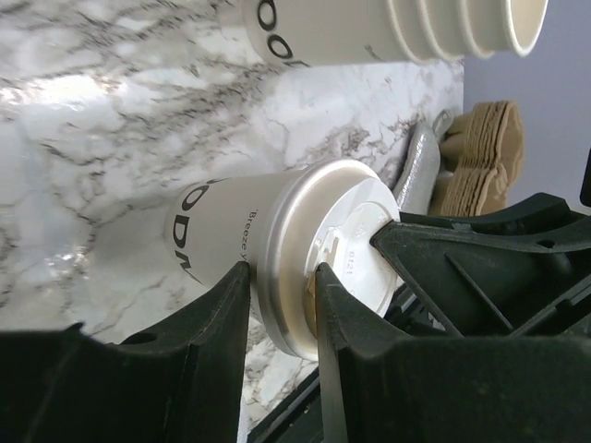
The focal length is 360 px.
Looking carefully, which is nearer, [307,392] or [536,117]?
[307,392]

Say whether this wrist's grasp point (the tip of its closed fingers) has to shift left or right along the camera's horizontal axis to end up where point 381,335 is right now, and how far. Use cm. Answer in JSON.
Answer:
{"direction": "right", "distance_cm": 2.4}

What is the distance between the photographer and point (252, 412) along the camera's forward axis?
0.967 ft

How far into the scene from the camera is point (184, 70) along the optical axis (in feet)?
0.691

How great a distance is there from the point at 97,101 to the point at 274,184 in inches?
3.99

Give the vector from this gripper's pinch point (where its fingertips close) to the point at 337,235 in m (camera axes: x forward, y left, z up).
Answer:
(0.000, -0.023, 0.015)

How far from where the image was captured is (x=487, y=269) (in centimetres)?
17.6

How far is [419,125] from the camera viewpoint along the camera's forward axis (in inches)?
17.26

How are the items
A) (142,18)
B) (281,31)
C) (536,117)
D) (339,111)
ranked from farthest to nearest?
(536,117) → (339,111) → (281,31) → (142,18)

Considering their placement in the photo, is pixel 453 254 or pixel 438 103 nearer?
pixel 453 254

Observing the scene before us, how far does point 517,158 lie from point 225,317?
548mm

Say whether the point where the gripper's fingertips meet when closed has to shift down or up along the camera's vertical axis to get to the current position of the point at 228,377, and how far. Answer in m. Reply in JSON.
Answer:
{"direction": "down", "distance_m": 0.020}

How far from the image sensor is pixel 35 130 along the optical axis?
0.161m

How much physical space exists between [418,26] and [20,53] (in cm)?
17.6

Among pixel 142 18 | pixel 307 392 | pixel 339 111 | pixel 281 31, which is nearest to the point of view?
pixel 142 18

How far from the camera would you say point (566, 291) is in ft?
0.554

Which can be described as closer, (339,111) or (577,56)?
(339,111)

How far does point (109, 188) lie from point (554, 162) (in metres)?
0.631

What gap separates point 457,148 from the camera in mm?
496

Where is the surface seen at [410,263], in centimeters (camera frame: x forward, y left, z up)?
(17.3, -5.4, -1.8)

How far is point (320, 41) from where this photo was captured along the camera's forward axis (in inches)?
8.15

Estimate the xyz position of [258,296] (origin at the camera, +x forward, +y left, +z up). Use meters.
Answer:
(0.144, 0.016, -0.028)

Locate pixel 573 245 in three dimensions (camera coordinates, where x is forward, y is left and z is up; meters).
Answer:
(0.167, -0.129, -0.009)

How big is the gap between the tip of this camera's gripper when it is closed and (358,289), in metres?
0.041

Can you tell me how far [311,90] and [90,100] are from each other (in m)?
0.173

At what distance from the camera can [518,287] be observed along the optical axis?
0.588 feet

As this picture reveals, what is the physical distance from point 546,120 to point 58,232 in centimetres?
64.6
